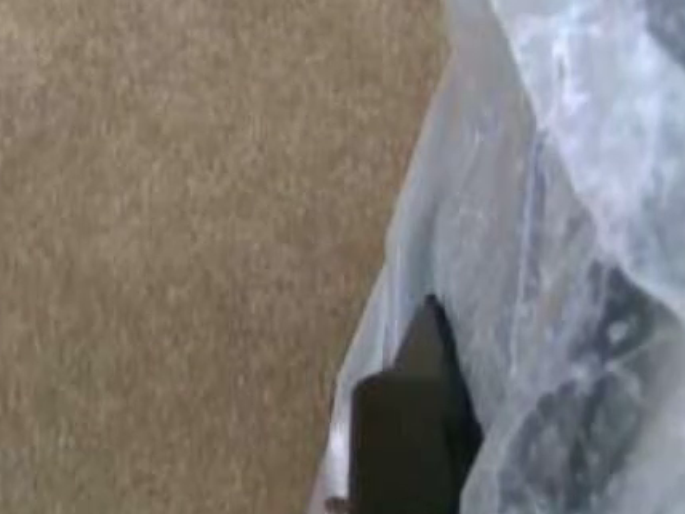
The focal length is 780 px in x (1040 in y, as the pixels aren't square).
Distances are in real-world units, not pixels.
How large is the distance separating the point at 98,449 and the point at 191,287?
78 mm

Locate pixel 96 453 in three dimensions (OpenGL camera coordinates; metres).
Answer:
(-0.121, -0.073, -0.385)

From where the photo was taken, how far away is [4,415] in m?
0.390

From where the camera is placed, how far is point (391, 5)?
0.476 meters

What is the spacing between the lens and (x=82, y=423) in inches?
15.37

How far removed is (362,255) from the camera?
0.424 metres

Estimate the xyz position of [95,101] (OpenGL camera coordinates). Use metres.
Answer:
(-0.137, 0.064, -0.448)

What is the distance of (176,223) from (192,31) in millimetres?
92

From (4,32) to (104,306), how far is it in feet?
0.465

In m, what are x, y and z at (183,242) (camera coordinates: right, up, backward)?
(-0.084, 0.005, -0.423)

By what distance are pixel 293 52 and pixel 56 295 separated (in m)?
0.167

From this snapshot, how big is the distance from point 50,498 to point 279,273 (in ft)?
0.466

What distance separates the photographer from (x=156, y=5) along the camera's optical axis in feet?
1.541

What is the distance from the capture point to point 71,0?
468mm

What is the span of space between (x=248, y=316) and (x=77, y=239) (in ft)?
0.316

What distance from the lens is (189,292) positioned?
414mm

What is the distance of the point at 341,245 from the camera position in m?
0.425

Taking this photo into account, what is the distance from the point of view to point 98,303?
41.0cm
